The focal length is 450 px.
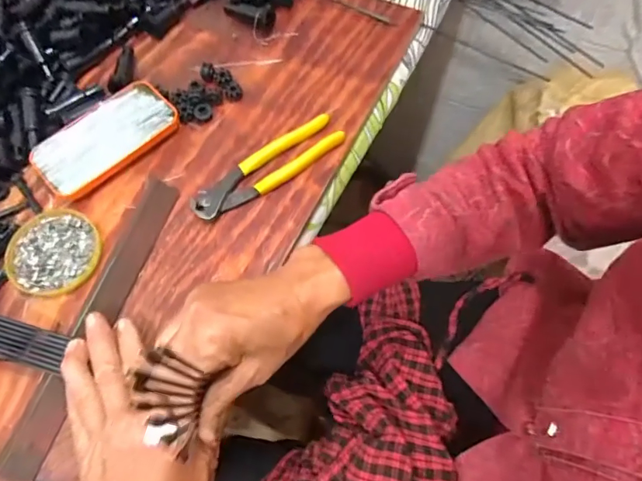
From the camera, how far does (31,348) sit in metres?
0.342

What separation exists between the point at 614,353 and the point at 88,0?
0.616 meters

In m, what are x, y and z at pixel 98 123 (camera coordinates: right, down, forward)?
(-0.232, -0.121, 0.447)

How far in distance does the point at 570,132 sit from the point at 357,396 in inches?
12.54

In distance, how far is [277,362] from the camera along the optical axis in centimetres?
30.2

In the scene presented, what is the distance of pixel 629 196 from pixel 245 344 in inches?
9.91

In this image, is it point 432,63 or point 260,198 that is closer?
point 260,198

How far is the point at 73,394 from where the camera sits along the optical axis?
1.050 feet

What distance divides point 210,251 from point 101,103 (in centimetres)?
21.0

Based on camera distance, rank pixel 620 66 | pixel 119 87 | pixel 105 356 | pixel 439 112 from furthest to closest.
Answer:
pixel 439 112, pixel 620 66, pixel 119 87, pixel 105 356

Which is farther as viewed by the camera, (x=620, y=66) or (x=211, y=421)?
(x=620, y=66)

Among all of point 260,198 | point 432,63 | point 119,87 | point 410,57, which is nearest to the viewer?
point 260,198

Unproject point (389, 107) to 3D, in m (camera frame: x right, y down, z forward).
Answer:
(0.079, -0.155, 0.527)

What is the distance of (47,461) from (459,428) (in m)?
0.397

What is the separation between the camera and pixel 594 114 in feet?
1.020

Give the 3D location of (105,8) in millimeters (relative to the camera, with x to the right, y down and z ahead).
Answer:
(-246, -265, 493)

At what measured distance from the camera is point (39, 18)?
1.640 feet

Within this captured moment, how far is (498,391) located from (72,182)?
0.460 meters

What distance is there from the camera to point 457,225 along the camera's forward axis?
33.7 centimetres

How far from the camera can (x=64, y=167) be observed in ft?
1.394

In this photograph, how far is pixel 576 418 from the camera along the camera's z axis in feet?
0.857

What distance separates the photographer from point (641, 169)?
0.892 feet
